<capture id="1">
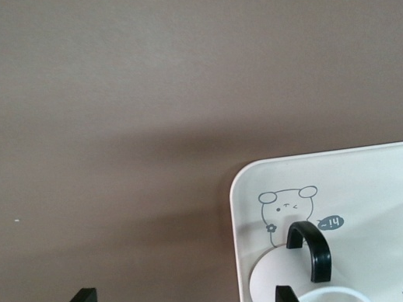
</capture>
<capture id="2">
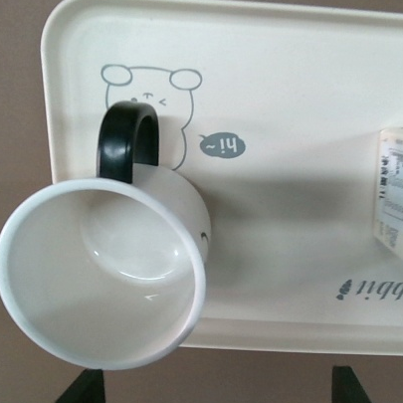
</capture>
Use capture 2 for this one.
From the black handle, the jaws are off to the right as seen in the photo.
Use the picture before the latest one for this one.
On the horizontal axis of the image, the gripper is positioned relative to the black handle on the left.
